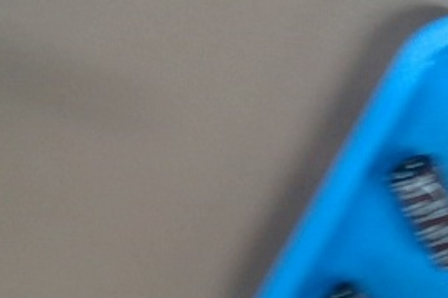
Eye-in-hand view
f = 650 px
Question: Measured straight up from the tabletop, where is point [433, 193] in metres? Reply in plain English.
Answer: Relative to the tabletop, the height of point [433, 193] is 0.027m.

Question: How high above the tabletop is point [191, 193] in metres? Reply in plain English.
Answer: Point [191, 193] is 0.000m above the tabletop.

